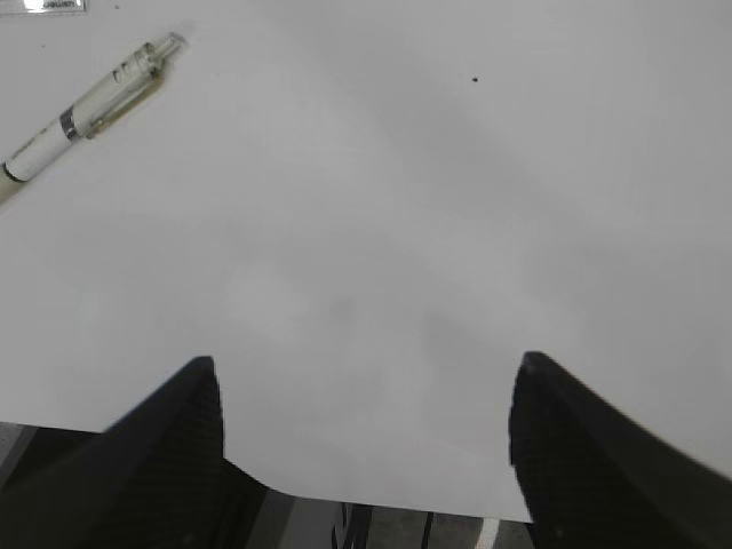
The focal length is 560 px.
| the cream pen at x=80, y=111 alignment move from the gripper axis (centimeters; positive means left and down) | [11.6, -2.9] |
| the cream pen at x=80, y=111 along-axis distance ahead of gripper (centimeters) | 14.6 |
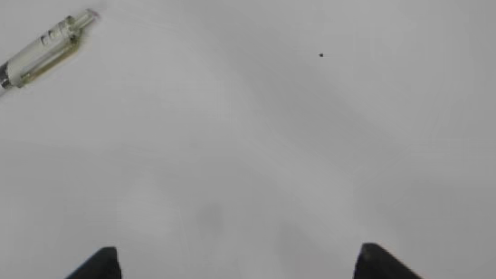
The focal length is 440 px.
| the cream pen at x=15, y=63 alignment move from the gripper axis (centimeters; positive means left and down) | [11.5, -2.3] |
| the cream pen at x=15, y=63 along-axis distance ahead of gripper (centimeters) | 14.7 |
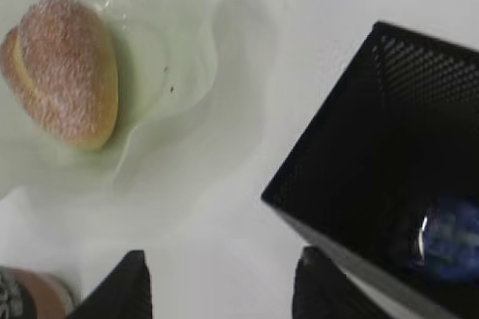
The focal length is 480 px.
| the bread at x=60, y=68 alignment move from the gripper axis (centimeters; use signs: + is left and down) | [8.7, -0.8] |
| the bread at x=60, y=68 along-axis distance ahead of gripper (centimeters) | 17.5 |
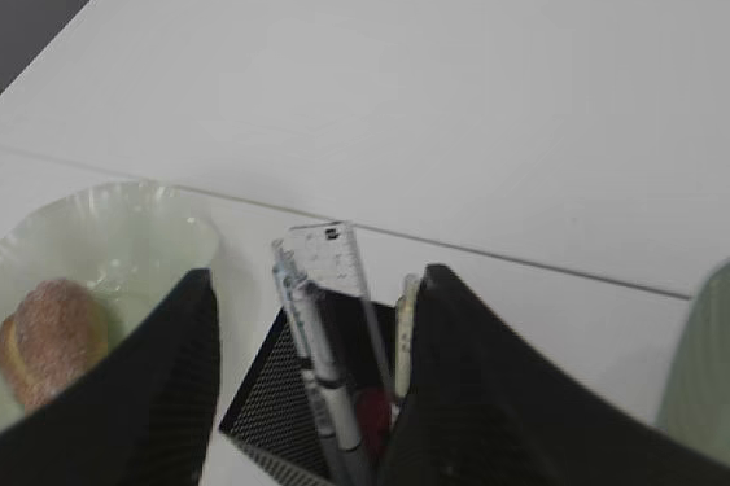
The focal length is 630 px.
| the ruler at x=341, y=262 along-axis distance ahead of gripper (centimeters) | 13.0 |
